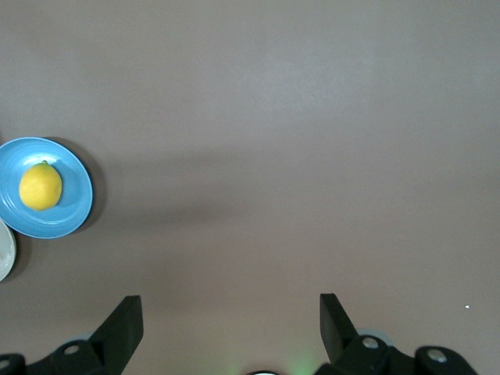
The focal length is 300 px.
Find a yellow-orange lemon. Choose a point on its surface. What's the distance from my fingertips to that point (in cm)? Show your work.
Where the fingertips would meet: pixel (232, 298), depth: about 16.4 cm
Yellow-orange lemon: pixel (40, 185), depth: about 52.8 cm
Forward = object depth - fingertip depth = 52.8 - 16.4 = 36.4 cm
Right of the fingertips: about -36.2 cm
Down from the fingertips: about -6.5 cm
Distance = sqrt(forward^2 + right^2 + down^2) = sqrt(36.4^2 + (-36.2)^2 + (-6.5)^2) = 51.7 cm
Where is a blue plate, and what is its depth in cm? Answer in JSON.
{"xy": [75, 208], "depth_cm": 59.3}
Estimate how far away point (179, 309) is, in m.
0.665
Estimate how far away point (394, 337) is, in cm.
69.2
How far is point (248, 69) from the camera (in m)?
0.555
